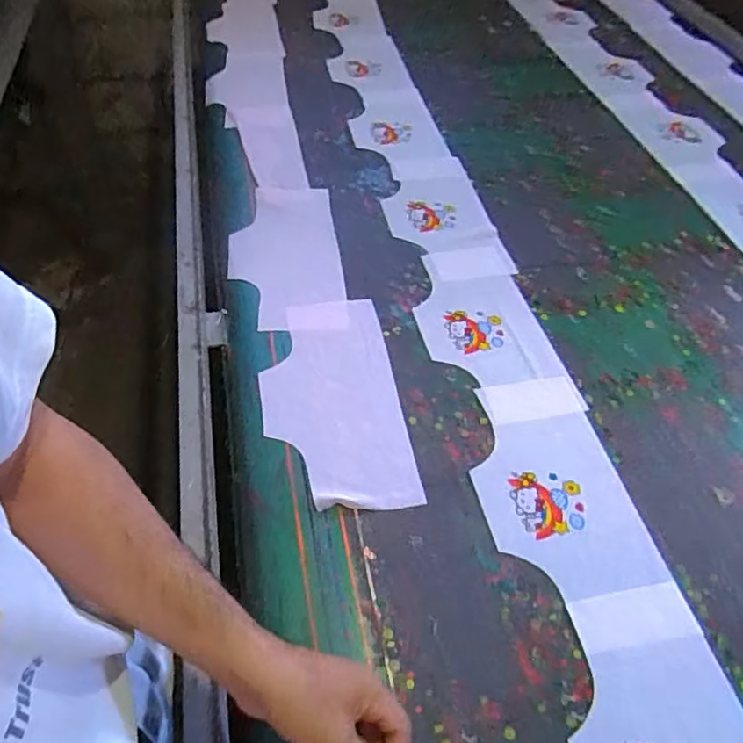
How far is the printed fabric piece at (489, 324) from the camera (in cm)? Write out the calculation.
Edges: (437, 252), (531, 420)
Real span ≈ 26.5 cm
Apparent span = sqrt((531 - 437)^2 + (420 - 252)^2) = 193 px
Focal length ≈ 590 px
Distance from the camera = focal length * real span / apparent span = 590 * 26.5 / 193 = 81.0 cm
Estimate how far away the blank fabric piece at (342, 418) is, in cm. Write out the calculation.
Edges: (306, 307), (359, 509)
Real span ≈ 26.0 cm
Apparent span = sqrt((359 - 306)^2 + (509 - 307)^2) = 209 px
Distance from the camera = focal length * real span / apparent span = 590 * 26.0 / 209 = 73.4 cm
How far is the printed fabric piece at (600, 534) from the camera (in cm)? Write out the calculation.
Edges: (492, 386), (628, 649)
Real span ≈ 32.8 cm
Apparent span = sqrt((628 - 492)^2 + (649 - 386)^2) = 296 px
Distance from the camera = focal length * real span / apparent span = 590 * 32.8 / 296 = 65.4 cm
